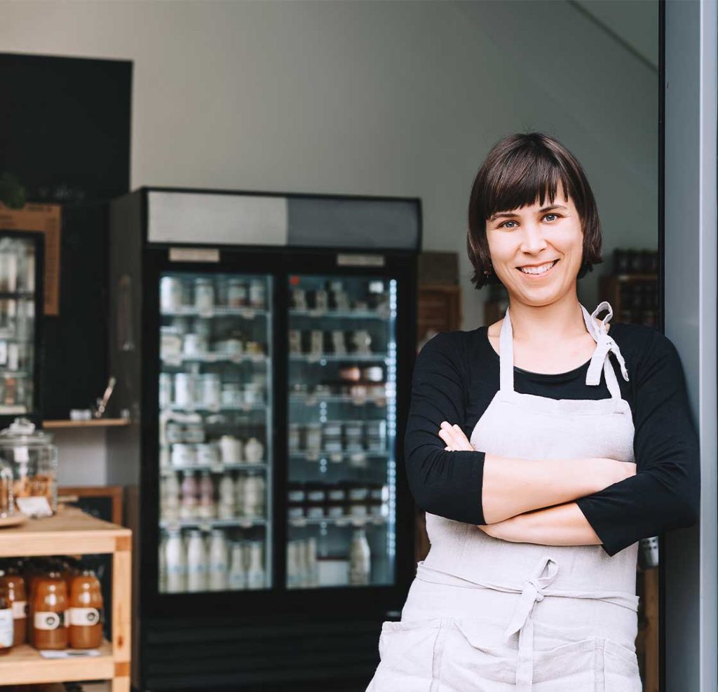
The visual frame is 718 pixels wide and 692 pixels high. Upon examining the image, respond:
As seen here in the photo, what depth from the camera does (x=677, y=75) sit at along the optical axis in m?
1.75

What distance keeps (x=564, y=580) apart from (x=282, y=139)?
4985 mm

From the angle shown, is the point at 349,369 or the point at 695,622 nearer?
the point at 695,622

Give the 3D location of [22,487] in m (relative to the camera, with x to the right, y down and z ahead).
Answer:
(-1.07, 0.45, 3.43)

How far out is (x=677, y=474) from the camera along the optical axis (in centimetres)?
153

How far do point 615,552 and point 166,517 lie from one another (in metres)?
4.19

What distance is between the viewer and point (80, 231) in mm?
6070

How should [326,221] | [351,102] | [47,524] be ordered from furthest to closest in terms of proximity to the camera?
[351,102] > [326,221] > [47,524]

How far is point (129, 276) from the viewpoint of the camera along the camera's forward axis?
18.2 feet

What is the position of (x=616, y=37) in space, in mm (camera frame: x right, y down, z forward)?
(1559, -1867, 6566)

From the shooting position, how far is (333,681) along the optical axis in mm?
5352

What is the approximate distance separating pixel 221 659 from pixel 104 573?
891mm

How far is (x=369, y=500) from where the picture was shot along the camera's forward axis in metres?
5.80

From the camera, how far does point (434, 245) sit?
21.4 feet

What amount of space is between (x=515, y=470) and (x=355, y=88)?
515 cm

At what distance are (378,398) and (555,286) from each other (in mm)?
3944

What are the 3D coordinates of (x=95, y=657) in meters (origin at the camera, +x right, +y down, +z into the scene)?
(-0.71, 0.84, 2.93)

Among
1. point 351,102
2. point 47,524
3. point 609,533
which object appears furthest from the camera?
point 351,102

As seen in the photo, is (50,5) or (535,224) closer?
(535,224)

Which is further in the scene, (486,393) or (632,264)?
(632,264)

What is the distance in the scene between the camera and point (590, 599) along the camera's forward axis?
1.60 metres

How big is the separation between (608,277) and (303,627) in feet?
9.02

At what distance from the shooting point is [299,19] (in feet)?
20.8
